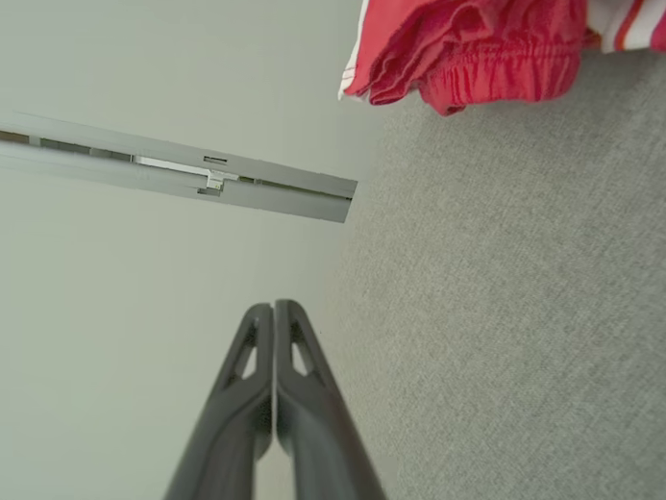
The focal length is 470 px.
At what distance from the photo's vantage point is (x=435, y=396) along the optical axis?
0.25 metres

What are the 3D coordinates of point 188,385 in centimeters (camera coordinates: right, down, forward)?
(-29.2, 27.7, 92.9)

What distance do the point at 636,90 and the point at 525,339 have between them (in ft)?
0.32

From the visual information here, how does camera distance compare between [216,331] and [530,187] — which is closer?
[530,187]

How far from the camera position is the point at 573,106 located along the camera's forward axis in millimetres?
207

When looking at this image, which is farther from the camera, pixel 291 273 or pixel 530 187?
pixel 291 273

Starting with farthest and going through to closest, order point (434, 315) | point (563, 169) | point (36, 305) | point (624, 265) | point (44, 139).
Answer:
point (36, 305)
point (44, 139)
point (434, 315)
point (563, 169)
point (624, 265)

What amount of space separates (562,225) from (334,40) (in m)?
0.55

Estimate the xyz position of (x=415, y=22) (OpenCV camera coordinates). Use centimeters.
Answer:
(2.9, -8.2, 18.2)

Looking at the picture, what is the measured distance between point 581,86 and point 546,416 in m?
0.13

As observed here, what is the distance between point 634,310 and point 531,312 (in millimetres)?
43

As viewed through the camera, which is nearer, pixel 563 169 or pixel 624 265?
pixel 624 265

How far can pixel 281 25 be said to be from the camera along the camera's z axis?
0.64 m

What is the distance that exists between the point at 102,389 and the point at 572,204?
94.0 cm

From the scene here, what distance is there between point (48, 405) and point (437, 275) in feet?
3.08

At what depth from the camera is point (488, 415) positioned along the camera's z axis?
218mm

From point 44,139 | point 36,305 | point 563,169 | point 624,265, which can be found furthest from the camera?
point 36,305

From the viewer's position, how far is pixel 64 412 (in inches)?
35.60

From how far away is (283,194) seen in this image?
76.8cm

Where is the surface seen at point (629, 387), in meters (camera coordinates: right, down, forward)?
(0.095, 0.045, 0.165)

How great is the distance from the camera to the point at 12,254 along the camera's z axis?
0.72 metres

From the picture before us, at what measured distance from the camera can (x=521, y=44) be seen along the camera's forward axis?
0.17 meters

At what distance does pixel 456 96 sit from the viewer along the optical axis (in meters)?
0.19
